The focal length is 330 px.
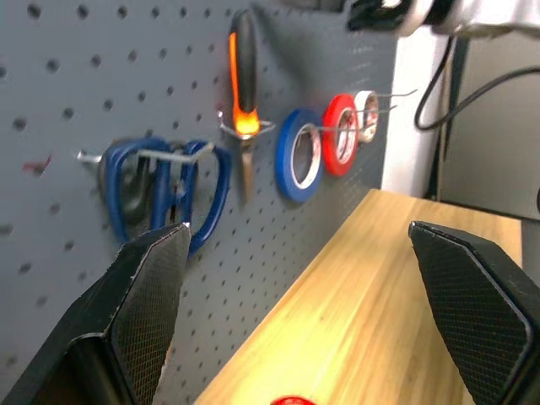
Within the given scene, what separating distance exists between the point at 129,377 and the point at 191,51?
241 mm

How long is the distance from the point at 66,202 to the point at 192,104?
0.387 feet

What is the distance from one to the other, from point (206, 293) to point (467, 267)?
293 millimetres

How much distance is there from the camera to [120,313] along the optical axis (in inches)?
2.42

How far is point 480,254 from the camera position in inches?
2.92

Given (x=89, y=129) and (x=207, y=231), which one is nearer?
(x=89, y=129)

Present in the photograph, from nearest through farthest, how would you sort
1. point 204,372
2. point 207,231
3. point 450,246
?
1. point 450,246
2. point 207,231
3. point 204,372

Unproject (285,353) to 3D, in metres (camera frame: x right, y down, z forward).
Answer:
(0.020, 0.175, 0.386)

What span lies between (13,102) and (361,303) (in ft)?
1.389

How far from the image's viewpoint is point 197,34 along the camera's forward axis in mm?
250

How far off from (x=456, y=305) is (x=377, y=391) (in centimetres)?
32.4

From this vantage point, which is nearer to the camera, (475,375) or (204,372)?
(475,375)

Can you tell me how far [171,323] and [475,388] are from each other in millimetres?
72

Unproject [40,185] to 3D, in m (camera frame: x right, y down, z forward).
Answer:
(-0.130, -0.011, 0.188)

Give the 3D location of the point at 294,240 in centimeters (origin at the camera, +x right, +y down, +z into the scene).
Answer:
(3.5, 4.9, 45.9)

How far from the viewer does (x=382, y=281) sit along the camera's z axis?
48.4 cm

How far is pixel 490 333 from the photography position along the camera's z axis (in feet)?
0.219

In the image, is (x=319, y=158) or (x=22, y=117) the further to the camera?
(x=319, y=158)

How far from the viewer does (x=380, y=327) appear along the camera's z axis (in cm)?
41.4

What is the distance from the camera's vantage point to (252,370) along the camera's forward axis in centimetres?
36.9

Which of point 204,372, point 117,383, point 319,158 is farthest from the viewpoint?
point 319,158

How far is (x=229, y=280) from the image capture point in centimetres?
36.5

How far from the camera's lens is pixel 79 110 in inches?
7.70
